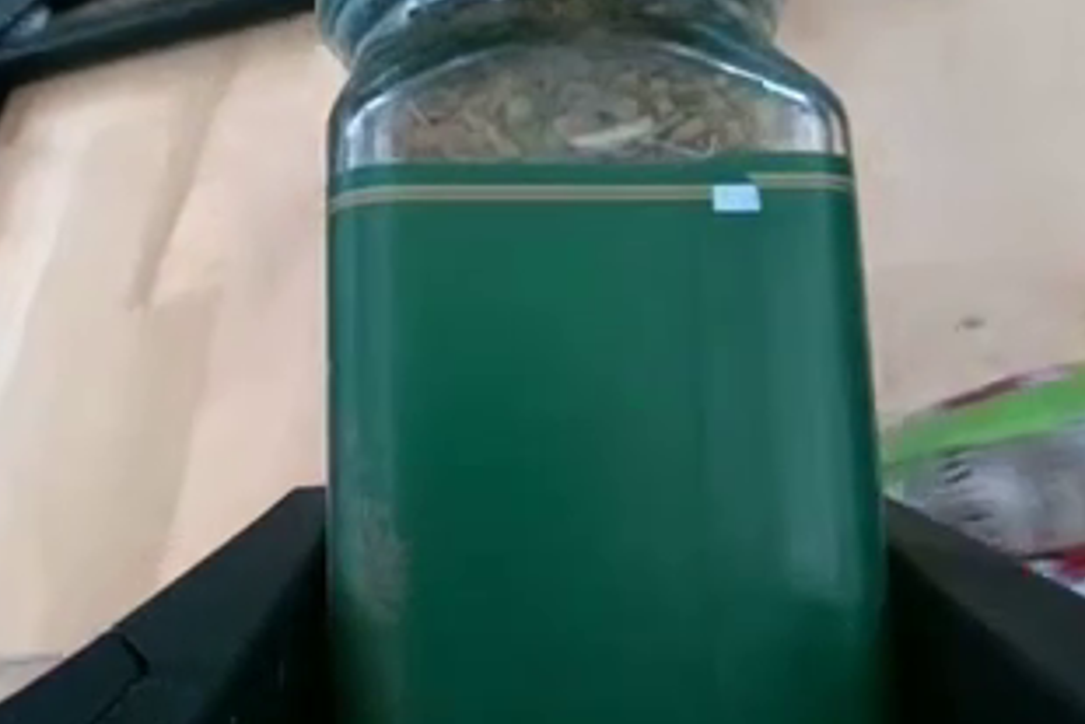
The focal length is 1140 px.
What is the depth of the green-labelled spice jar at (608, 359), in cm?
8.3
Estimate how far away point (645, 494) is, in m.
0.077
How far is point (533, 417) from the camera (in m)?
0.079
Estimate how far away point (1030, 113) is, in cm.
36.5
